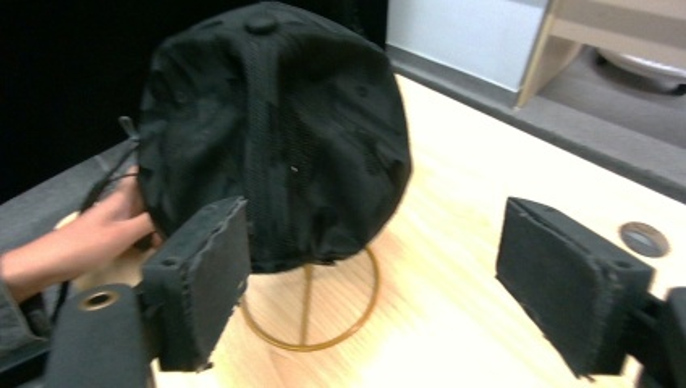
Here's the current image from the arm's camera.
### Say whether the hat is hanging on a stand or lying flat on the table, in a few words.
hanging on a stand

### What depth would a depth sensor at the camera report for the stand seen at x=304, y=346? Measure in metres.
Somewhere near 0.349m.

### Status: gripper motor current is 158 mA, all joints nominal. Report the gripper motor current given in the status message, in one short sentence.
The gripper motor current is 158 mA.

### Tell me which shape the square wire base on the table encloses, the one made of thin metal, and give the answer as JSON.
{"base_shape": "round", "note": "the wire base is a round ring, not square"}

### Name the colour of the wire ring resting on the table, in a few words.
gold

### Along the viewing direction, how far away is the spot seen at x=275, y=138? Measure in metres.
Roughly 0.169m from the viewpoint.

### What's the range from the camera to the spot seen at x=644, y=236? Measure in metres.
It's roughly 0.406m from the lens.

